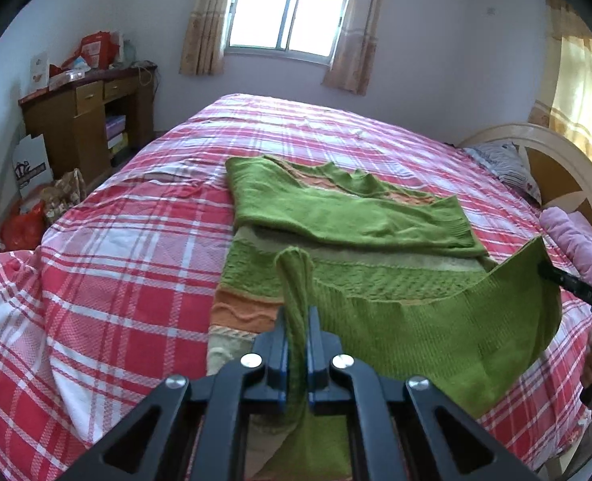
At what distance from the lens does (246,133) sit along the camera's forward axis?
50.5 cm

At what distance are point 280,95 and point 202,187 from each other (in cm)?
188.3

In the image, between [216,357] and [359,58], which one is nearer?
[216,357]

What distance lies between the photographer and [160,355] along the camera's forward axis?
13.3 cm

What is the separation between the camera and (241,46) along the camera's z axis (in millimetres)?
1493

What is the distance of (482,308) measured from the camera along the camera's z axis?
0.196 meters

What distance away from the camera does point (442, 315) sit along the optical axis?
7.51 inches

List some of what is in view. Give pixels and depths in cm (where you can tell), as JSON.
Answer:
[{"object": "red plaid bed", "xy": [136, 259], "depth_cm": 18.2}, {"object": "green sweater", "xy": [344, 223], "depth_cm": 27.3}, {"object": "wooden desk", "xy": [84, 115]}, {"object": "headboard", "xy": [564, 167]}]

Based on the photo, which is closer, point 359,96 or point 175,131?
point 175,131

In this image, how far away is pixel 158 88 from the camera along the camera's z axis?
155.3 cm

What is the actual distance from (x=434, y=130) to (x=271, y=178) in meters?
2.386

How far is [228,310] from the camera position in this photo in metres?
0.162

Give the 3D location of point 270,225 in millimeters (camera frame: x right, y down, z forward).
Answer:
(-24, -14, 228)

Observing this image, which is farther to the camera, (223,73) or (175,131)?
(223,73)

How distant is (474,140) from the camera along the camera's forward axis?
57.82 inches

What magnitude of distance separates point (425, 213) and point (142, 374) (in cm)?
39.9

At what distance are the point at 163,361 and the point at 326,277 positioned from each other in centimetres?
14.9

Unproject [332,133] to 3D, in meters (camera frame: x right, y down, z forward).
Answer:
(0.105, -0.314, 0.670)
